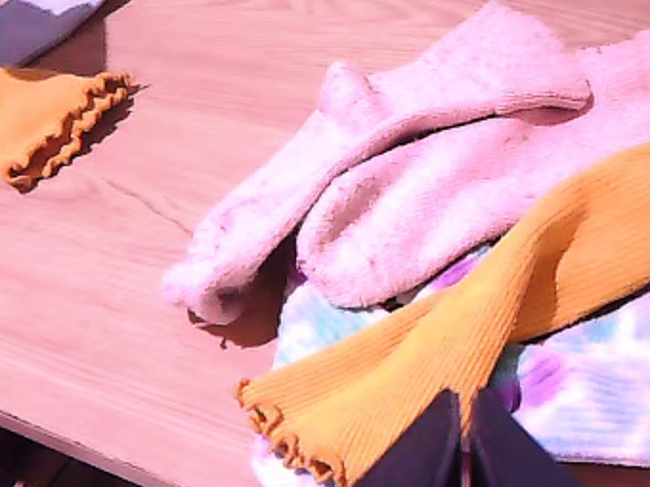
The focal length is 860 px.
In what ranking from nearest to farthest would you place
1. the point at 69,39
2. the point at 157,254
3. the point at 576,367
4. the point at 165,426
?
the point at 576,367
the point at 165,426
the point at 157,254
the point at 69,39

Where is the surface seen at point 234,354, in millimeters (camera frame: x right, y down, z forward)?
(-35, 44, 351)

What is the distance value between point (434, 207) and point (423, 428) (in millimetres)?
235

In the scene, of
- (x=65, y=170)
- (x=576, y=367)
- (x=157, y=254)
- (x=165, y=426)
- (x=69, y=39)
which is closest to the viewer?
(x=576, y=367)

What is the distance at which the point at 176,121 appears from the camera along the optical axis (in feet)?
1.514

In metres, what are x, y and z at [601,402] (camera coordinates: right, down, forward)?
(0.087, 0.050, 0.264)

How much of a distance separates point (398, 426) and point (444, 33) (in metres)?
0.261

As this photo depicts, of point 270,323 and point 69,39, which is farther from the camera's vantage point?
point 69,39

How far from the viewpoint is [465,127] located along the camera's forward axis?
0.368m

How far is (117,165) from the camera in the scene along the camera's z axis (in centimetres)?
44.9

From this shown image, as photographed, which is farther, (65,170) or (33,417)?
(65,170)

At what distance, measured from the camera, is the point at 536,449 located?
10.6 centimetres

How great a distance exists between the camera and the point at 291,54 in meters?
0.480

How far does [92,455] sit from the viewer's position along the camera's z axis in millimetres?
342

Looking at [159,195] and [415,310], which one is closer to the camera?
[415,310]

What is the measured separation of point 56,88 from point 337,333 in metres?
0.227

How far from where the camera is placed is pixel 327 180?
1.125 ft

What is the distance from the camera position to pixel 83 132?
471mm

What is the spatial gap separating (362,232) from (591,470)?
12.3 cm

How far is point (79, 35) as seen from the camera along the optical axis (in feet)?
1.769

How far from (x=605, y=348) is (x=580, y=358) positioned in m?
0.012

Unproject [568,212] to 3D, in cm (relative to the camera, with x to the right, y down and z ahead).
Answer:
(8.9, -1.1, 30.7)

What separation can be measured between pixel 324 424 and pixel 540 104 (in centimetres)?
17.6
